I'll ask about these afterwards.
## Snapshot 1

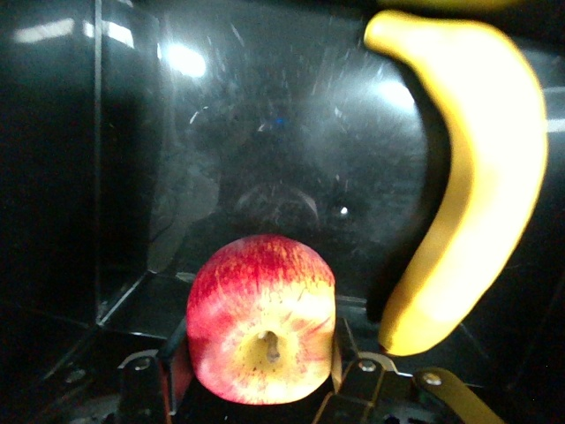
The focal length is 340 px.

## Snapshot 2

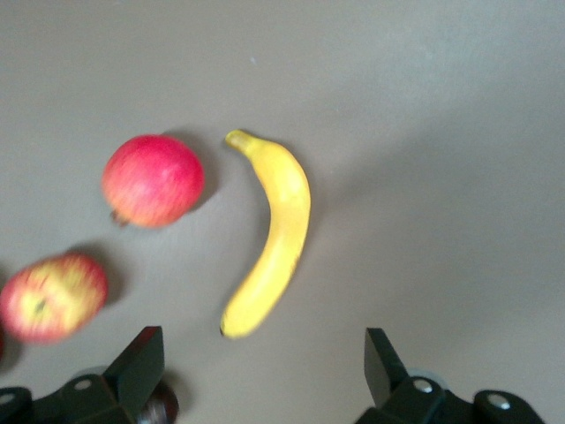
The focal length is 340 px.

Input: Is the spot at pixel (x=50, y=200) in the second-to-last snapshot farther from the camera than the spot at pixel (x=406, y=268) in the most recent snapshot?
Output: No.
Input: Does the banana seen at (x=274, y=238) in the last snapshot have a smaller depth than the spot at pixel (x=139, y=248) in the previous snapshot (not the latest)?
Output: No.
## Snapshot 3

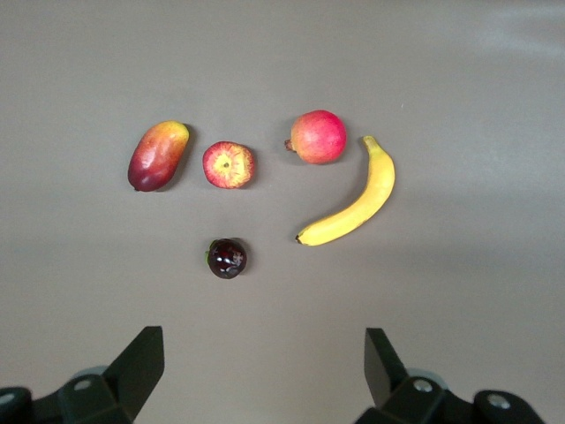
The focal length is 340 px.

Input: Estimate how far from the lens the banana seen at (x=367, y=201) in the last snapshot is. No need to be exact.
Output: Approximately 49 cm.
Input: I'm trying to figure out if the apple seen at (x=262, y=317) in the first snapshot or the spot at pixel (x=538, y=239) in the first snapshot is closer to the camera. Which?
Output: The apple seen at (x=262, y=317) in the first snapshot.
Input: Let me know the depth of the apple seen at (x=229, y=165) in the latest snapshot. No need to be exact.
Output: Approximately 48 cm.
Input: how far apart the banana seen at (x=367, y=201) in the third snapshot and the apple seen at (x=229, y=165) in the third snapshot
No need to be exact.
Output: Approximately 20 cm.
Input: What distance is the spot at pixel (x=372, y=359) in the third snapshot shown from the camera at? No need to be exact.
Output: Approximately 14 cm.
